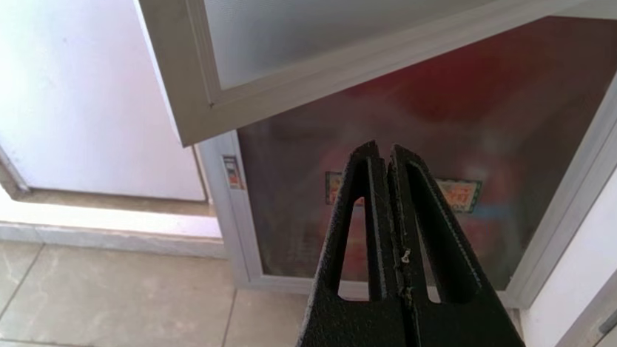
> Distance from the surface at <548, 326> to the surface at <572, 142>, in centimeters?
~46.0 cm.
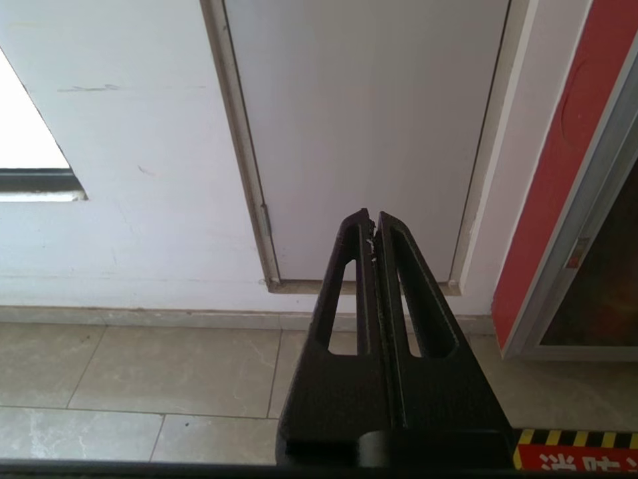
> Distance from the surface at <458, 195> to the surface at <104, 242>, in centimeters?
~95.7 cm.
